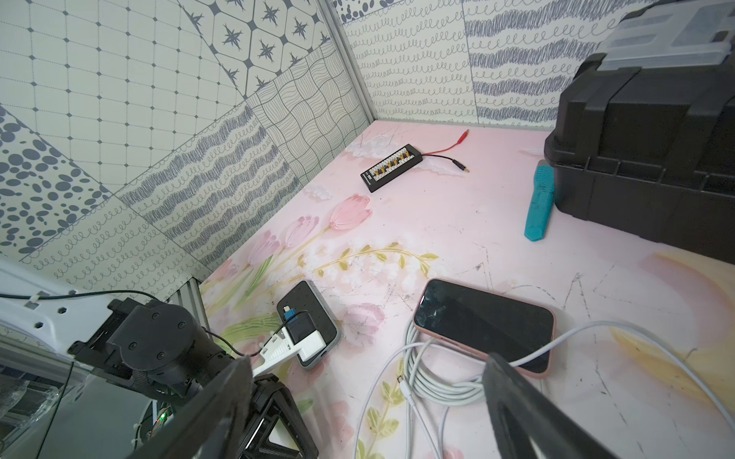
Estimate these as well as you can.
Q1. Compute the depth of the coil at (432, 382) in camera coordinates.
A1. The camera is 30.4 centimeters from the coil at (432, 382).

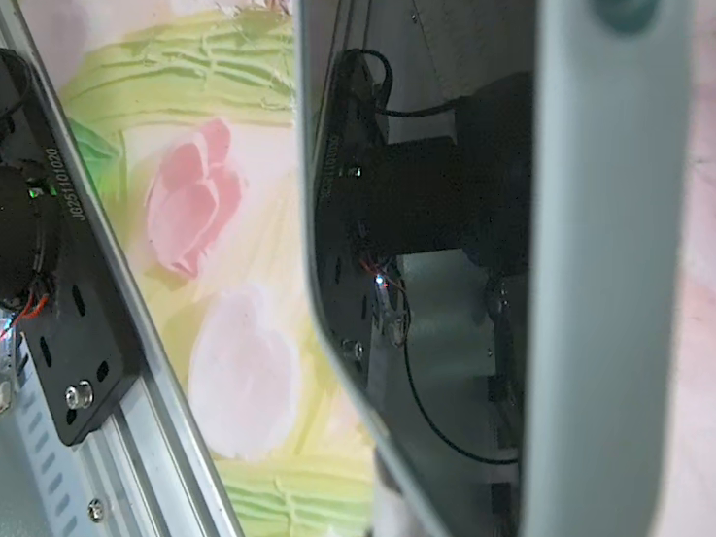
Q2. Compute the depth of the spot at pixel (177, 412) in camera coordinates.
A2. The camera is 28.9 centimeters from the spot at pixel (177, 412).

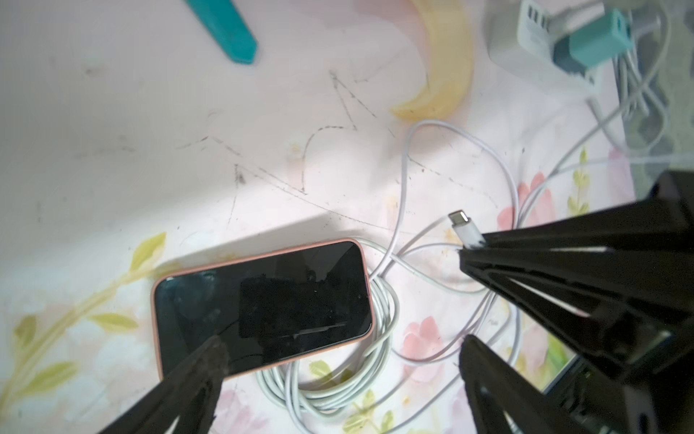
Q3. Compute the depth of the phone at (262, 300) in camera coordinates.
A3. The camera is 17.4 centimeters from the phone at (262, 300).

